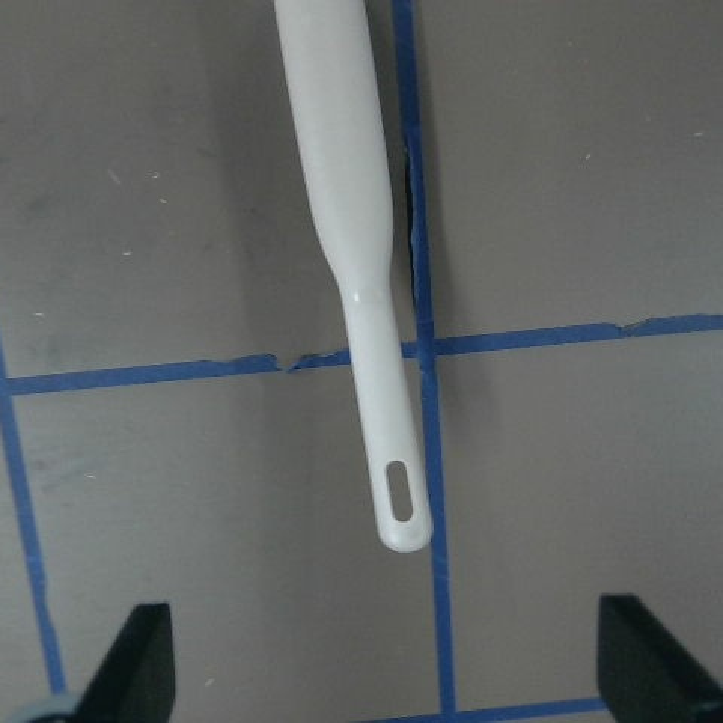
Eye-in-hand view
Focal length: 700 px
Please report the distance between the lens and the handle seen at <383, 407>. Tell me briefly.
Estimated at 318 mm.
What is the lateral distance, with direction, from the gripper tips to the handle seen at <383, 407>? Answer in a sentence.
That's 11 mm to the right.
